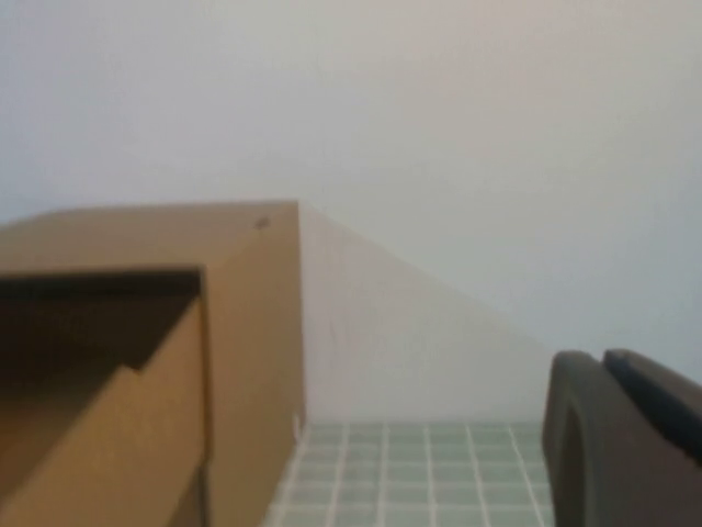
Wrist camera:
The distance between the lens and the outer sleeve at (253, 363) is 56.2 centimetres.
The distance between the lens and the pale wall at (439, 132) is 71.9 centimetres.
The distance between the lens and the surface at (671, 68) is 68.3 centimetres.
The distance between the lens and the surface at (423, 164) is 72.9 centimetres.
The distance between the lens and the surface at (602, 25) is 67.9 centimetres.
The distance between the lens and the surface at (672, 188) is 71.3 centimetres.
